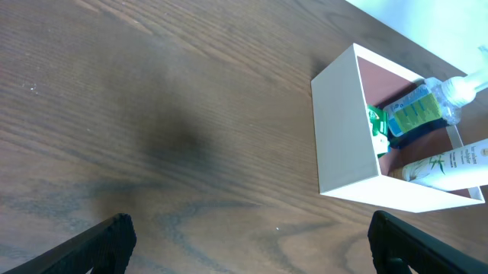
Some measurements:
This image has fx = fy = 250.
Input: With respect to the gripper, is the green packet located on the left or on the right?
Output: right
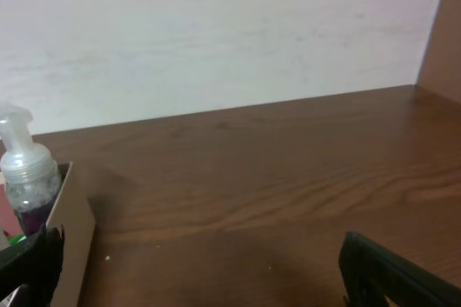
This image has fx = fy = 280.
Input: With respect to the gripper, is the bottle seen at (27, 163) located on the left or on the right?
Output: left
